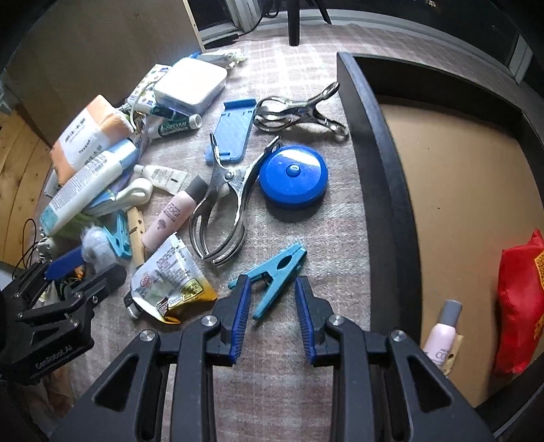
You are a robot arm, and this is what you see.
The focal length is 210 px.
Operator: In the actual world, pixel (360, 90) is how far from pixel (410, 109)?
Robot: 9.3cm
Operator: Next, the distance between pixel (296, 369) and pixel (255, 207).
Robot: 11.8cm
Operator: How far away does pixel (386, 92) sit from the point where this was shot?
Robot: 16.2cm
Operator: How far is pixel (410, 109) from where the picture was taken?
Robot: 15.6cm
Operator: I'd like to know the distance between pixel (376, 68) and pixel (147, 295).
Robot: 28.3cm
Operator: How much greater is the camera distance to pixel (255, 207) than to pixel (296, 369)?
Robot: 3.9cm
